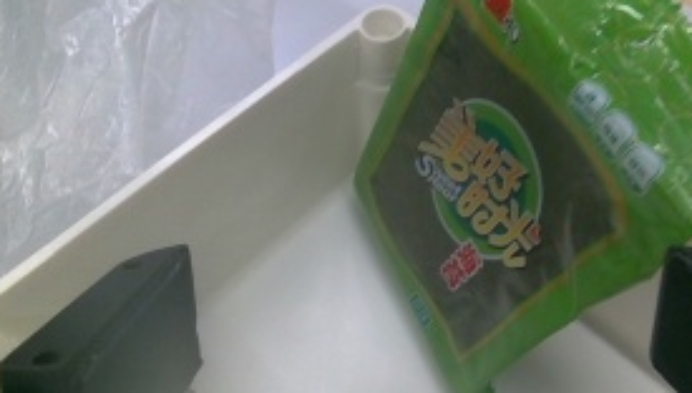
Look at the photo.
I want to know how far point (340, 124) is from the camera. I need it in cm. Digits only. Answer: 22.9
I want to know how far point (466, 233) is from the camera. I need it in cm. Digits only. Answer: 17.9
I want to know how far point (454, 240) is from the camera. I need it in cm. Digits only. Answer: 18.6
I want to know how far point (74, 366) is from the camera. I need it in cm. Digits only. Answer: 6.3
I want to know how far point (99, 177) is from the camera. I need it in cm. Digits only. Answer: 18.2
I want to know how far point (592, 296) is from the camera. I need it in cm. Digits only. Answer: 13.3
